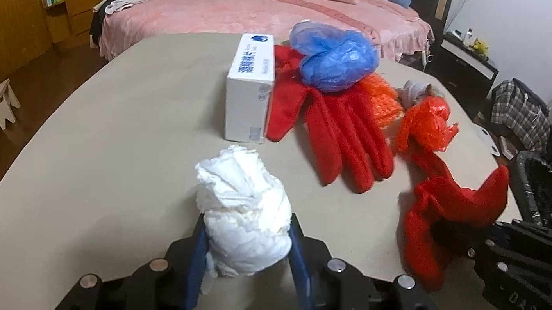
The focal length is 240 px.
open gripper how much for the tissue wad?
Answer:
4.0 cm
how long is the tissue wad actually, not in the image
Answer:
5.9 cm
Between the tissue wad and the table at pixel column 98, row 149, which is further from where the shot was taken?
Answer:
the table
